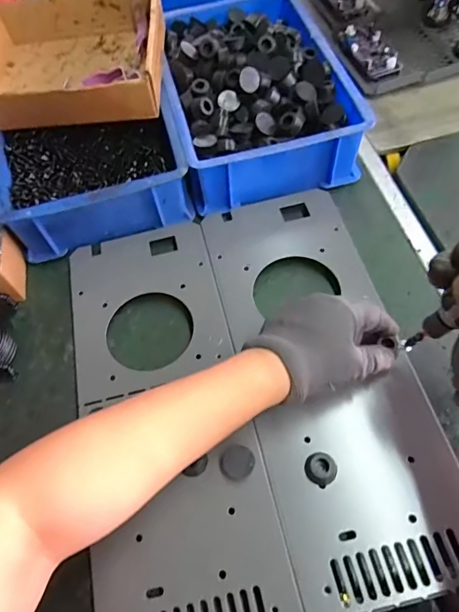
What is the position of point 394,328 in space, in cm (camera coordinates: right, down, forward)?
(14.7, 2.0, 40.6)

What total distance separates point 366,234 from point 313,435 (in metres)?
0.235

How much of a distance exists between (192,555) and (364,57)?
638 mm

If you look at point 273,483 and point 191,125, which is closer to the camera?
point 273,483

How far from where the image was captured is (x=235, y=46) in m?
0.518

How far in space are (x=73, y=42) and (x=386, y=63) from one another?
16.18 inches

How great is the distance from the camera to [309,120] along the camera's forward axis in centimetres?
49.6

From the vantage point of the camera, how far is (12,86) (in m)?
0.543

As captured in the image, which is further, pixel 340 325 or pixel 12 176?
pixel 12 176

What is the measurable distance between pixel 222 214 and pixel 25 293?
0.237 metres

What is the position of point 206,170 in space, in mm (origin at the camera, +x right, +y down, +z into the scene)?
(-23, -139, 461)

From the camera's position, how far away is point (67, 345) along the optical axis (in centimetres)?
45.8

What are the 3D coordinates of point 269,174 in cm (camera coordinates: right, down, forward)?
(4.4, -14.5, 49.6)

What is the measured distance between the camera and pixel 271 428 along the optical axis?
15.09 inches

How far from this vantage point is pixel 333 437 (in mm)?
383

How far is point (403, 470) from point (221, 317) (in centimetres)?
20.6

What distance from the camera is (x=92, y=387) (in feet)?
1.353

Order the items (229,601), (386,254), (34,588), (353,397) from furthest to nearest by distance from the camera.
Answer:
(386,254) → (353,397) → (229,601) → (34,588)

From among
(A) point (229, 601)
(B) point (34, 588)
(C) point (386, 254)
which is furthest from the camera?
(C) point (386, 254)

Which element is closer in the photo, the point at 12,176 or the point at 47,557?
the point at 47,557

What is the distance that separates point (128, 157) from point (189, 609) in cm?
45.2

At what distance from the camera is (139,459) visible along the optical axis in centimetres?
29.2

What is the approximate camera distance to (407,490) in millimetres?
360
